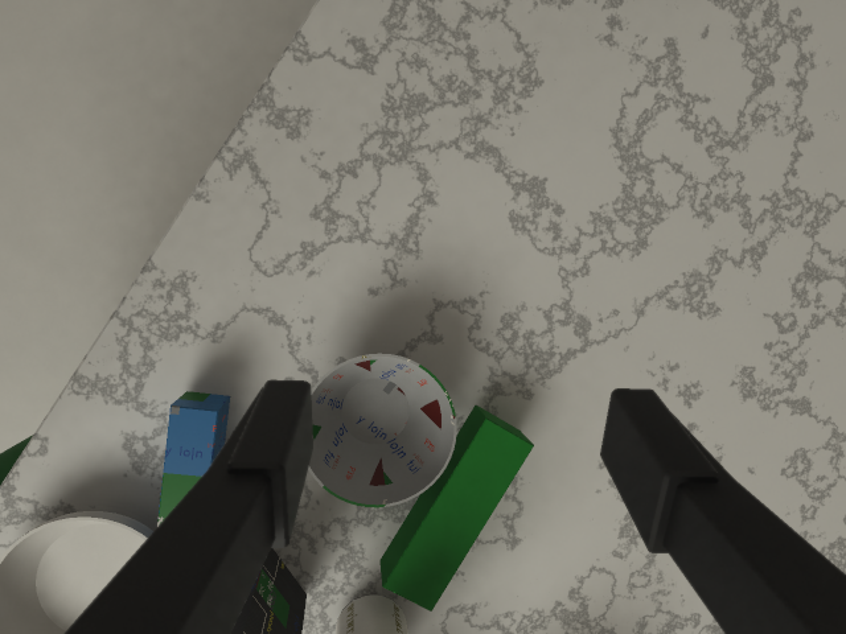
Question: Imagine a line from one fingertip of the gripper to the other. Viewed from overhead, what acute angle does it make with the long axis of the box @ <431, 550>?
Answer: 60°

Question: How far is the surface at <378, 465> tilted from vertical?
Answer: 32°

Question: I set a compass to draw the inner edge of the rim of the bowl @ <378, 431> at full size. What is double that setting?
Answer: 9.8 centimetres

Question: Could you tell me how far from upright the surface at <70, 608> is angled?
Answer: 90°

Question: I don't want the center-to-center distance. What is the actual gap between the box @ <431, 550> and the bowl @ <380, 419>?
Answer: 1.5 centimetres

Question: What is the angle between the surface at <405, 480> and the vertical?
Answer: 23°

